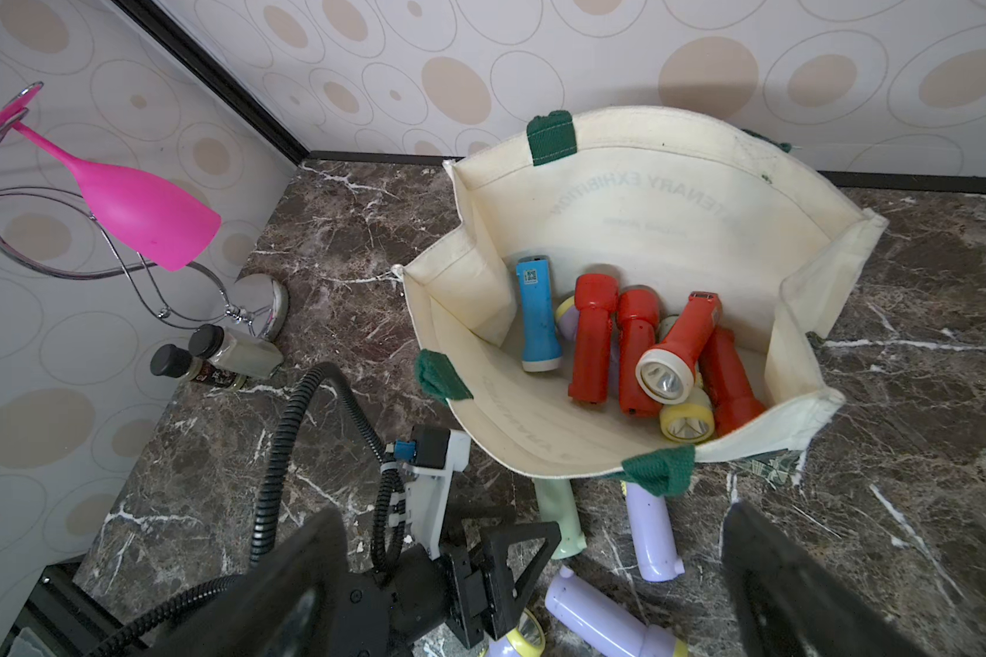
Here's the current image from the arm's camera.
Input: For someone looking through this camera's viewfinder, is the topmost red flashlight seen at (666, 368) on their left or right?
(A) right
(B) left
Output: A
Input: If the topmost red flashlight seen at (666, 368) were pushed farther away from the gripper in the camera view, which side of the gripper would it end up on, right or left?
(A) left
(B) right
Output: B
